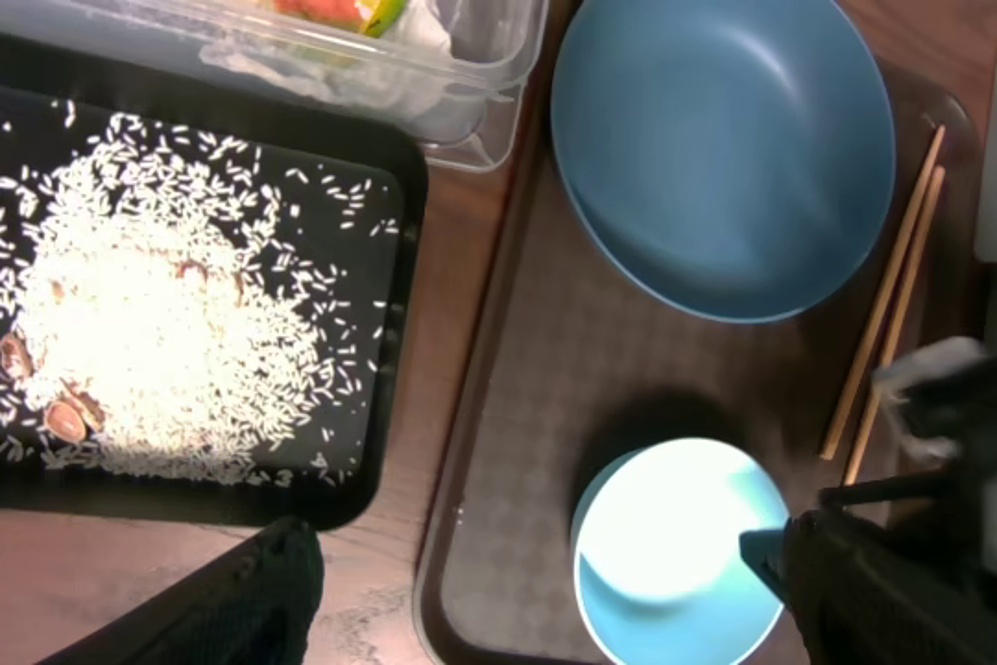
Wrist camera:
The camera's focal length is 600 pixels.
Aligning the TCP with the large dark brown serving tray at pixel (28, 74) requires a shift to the left.
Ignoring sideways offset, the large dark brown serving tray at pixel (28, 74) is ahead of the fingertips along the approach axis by 0.219 m.
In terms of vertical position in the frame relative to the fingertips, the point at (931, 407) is further up.
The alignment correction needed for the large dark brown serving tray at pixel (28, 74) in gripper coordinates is 0.233 m to the left and 0.059 m up.
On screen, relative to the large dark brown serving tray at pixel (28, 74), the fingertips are lower.
